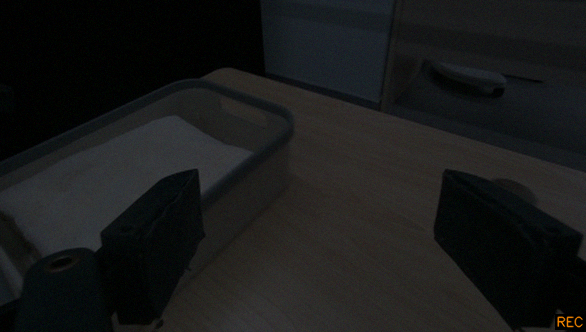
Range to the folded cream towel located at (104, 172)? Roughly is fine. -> 296 millimeters
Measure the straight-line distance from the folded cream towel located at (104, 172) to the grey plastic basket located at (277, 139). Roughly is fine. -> 175 millimeters
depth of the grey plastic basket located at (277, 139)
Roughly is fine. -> 283 millimeters
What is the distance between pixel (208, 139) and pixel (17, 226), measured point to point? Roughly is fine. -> 182 millimeters
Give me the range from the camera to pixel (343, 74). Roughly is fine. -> 1457 millimeters
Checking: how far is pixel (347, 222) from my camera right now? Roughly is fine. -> 313 millimeters
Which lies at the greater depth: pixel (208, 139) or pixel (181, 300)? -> pixel (208, 139)
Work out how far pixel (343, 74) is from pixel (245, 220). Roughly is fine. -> 1294 millimeters
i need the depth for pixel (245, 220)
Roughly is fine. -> 305 millimeters
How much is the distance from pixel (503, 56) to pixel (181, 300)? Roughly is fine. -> 1320 millimeters
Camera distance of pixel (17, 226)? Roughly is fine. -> 254 millimeters
